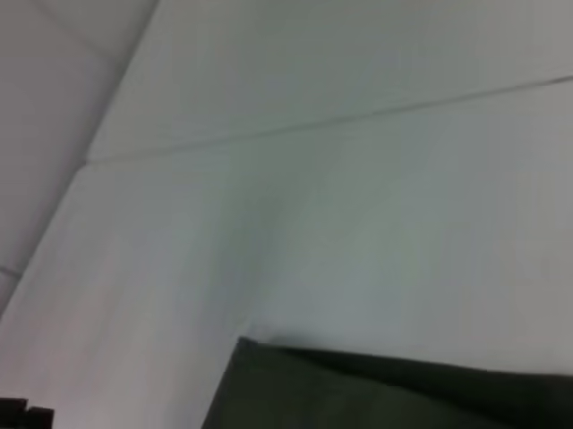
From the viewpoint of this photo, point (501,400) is 292 millimetres away.
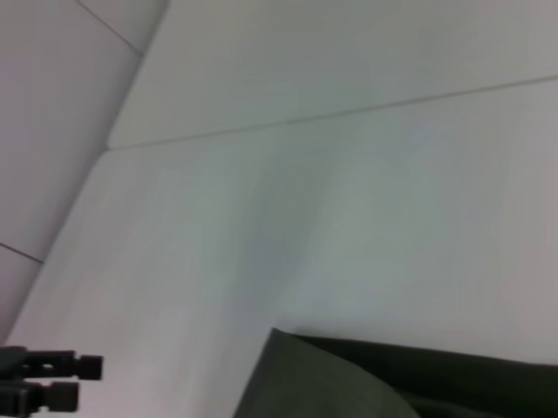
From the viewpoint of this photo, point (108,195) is 766 millimetres away.
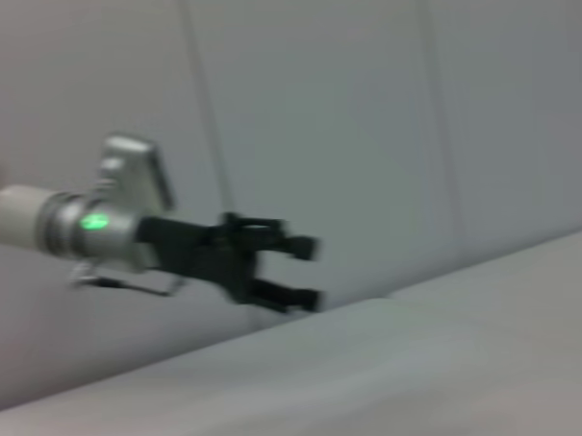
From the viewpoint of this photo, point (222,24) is 809 millimetres away.
